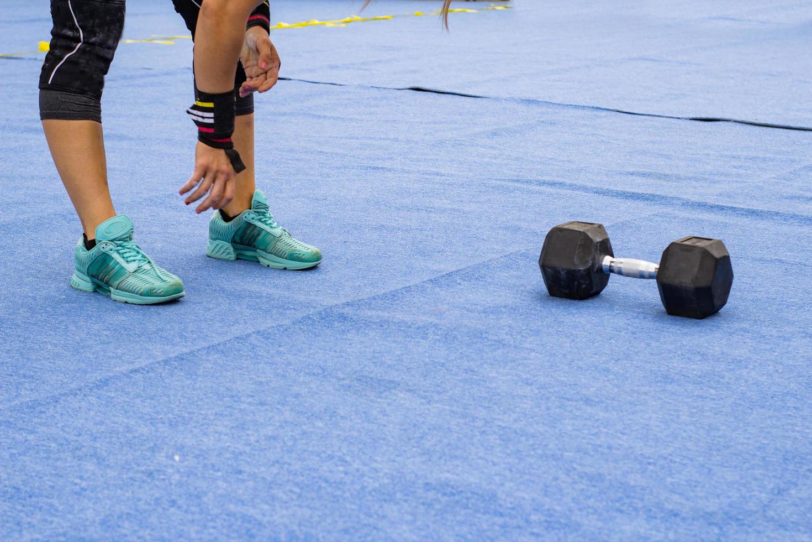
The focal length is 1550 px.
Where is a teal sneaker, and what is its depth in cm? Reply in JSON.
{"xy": [122, 267], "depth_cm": 290.1}
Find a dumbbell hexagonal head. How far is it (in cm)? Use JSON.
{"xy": [694, 277], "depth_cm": 270.2}
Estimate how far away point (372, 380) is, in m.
2.503
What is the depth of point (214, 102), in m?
2.664
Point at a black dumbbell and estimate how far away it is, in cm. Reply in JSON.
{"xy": [675, 272], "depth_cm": 272.9}
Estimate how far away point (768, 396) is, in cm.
244.5
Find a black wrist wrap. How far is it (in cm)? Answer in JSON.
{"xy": [216, 123], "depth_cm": 265.2}
